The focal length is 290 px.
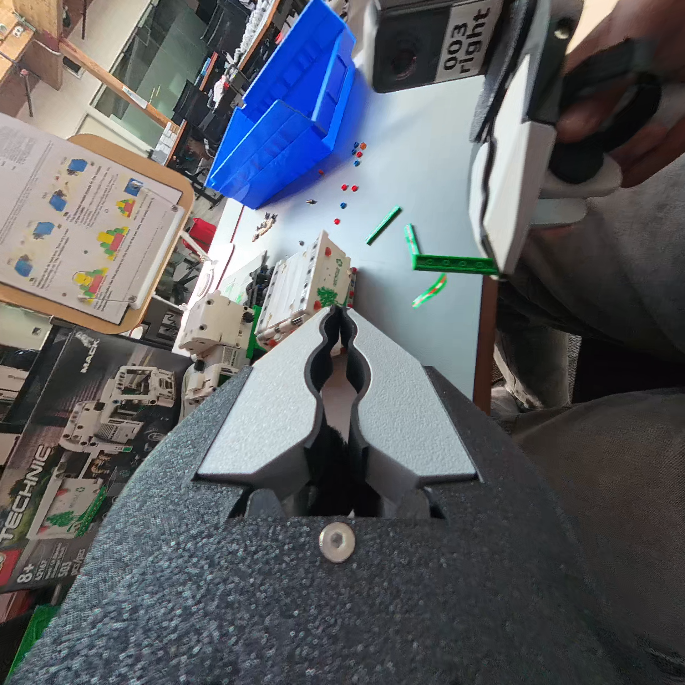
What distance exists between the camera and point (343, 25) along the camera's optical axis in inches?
17.66

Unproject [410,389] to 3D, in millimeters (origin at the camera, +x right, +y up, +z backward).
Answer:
(21, -14, -87)

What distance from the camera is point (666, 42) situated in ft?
0.442

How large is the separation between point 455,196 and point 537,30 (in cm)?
11.9

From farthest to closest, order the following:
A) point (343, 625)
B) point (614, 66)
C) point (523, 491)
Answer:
1. point (614, 66)
2. point (523, 491)
3. point (343, 625)

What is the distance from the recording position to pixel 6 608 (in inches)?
51.01

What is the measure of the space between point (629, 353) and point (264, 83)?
0.751 m

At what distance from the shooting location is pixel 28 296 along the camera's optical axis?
50.8 cm

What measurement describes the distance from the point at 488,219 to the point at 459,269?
0.092ft

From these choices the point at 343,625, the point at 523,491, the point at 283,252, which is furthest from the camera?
the point at 283,252

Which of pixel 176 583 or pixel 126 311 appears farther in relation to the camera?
pixel 126 311

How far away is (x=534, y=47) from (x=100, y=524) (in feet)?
2.252

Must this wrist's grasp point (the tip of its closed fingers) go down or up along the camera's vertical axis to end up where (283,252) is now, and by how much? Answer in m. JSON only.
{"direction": "up", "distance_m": 0.130}

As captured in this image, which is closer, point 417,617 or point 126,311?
point 417,617

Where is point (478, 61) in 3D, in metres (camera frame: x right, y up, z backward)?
(0.090, 0.185, -0.189)

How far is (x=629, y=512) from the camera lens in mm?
231

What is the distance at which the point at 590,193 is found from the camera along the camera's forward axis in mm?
139

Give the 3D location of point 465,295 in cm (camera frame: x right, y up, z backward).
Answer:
(9.0, 3.4, -21.1)

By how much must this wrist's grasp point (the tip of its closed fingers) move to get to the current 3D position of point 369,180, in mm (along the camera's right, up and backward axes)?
(33, 183, -198)

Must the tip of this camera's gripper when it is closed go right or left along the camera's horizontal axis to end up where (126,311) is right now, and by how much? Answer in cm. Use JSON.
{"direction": "left", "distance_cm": 40.5}

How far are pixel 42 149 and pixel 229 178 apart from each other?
33.6 centimetres

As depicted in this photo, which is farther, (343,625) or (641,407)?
(641,407)

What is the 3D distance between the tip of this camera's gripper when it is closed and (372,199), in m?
0.238

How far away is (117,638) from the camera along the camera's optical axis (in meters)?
0.040

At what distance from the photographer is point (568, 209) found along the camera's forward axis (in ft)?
0.532

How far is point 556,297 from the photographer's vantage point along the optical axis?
377 mm

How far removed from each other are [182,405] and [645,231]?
680mm
